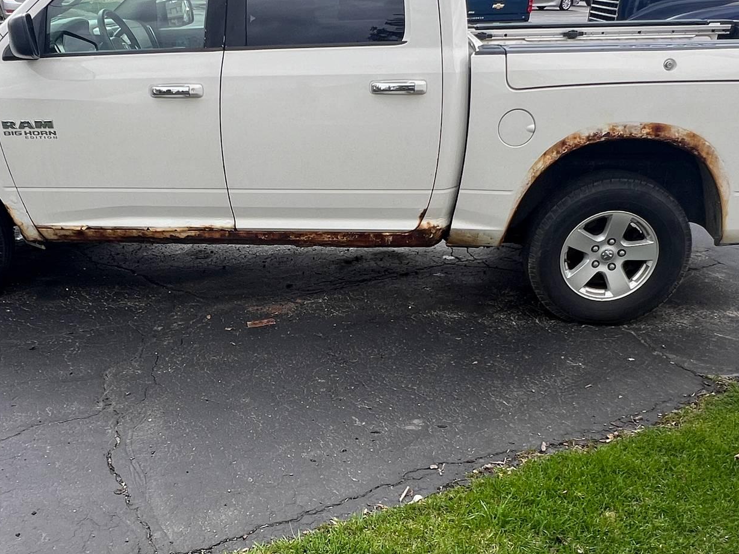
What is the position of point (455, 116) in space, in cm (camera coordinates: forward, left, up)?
(436, -46, 87)

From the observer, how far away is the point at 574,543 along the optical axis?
114 inches

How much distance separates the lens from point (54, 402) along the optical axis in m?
3.89

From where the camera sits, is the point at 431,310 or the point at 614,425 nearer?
the point at 614,425

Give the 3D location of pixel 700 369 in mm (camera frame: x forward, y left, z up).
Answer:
(4382, -1842, -521)

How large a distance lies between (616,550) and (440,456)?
2.99ft

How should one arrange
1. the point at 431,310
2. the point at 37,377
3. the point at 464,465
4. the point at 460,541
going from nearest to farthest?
the point at 460,541 < the point at 464,465 < the point at 37,377 < the point at 431,310

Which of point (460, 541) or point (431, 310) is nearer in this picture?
point (460, 541)

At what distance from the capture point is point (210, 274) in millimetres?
5596

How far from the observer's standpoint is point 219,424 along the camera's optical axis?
373 centimetres

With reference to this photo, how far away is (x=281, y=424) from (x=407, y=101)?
6.17ft

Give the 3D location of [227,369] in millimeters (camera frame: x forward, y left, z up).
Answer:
(4240, 785, -515)

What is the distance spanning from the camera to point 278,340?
15.1 feet

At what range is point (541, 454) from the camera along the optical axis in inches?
140

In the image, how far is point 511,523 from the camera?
118 inches

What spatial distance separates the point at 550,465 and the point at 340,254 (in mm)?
3052

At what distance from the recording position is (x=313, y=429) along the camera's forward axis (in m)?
3.71

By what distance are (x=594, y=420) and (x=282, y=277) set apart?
8.38 feet

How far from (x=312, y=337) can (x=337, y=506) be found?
160 centimetres

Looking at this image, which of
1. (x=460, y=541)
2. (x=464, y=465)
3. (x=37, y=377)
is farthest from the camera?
(x=37, y=377)

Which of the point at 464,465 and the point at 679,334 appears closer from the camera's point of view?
the point at 464,465

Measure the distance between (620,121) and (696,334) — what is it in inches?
56.0

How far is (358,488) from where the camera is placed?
129 inches
